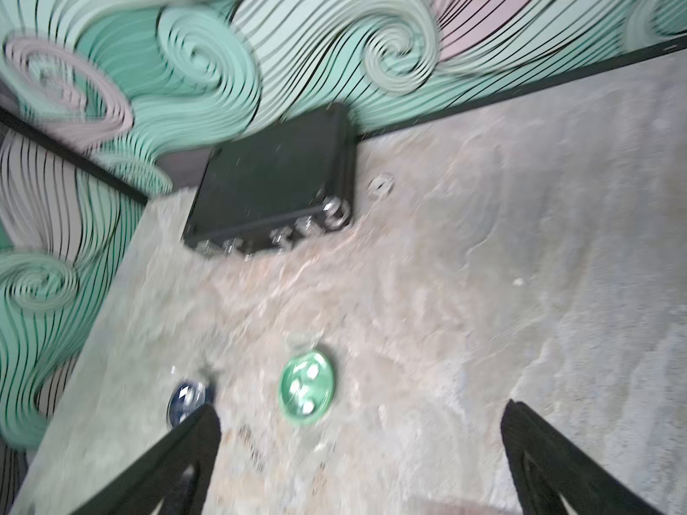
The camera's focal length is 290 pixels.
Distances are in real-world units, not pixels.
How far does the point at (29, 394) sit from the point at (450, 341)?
0.803m.

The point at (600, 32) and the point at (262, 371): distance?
0.586m.

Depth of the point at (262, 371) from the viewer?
0.390m.

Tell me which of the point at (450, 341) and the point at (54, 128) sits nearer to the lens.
The point at (450, 341).

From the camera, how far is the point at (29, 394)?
0.590m.

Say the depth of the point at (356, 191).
0.456m.

